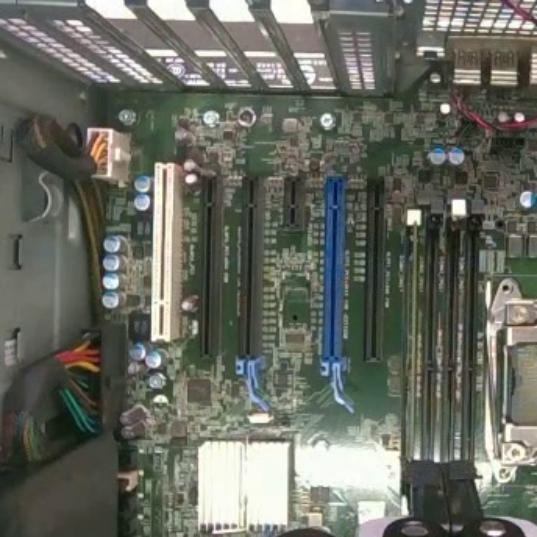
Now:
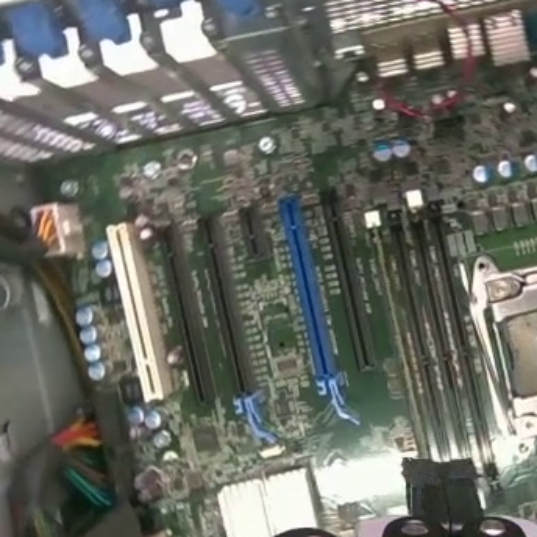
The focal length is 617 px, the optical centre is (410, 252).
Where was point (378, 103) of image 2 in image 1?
[445, 107]
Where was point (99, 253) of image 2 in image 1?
[141, 186]
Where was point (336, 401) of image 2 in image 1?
[335, 385]
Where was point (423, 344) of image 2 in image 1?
[432, 349]
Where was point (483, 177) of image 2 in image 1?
[528, 202]
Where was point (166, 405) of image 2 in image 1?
[168, 348]
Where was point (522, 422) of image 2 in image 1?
[509, 448]
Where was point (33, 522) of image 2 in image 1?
[23, 430]
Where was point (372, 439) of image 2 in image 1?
[359, 430]
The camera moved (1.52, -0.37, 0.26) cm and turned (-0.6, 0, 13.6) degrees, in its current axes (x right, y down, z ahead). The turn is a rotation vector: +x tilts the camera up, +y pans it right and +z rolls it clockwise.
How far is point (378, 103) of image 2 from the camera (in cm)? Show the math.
Same point in image 1: (445, 107)
Lens distortion: small
With the camera's turn undone = (445, 107) rotated by (0.6, 0, -13.6) degrees = (409, 96)
Disparity in x = 409 - 378 = 31 px
Pixels from centre = 409 - 410 = -1 px
Depth = (focal length * move right - pixels from centre * move ahead) / disparity = (617 * 1.52 - (-1) * 0.26) / 31 = (937.84 - (-0.26)) / 31 = 938.1 / 31 = 30.3 cm
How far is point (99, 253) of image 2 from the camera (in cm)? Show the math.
Same point in image 1: (141, 186)
Lens distortion: small
With the camera's turn undone = (141, 186) rotated by (0.6, 0, -13.6) degrees = (132, 245)
Disparity in x = 132 - 99 = 33 px
Pixels from centre = 132 - 410 = -278 px
Depth = (focal length * move right - pixels from centre * move ahead) / disparity = (617 * 1.52 - (-278) * 0.26) / 33 = (937.84 - (-72.28)) / 33 = 1010.12 / 33 = 30.6 cm
